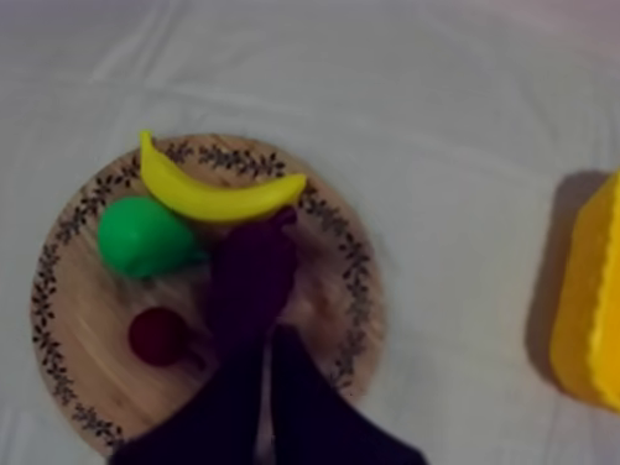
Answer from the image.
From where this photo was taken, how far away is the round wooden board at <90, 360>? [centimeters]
36.8
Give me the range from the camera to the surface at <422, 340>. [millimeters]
388
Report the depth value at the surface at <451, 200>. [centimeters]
41.6
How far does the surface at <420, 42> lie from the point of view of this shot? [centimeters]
45.2
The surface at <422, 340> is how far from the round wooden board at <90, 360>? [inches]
11.0
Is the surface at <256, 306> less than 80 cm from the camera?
Yes.
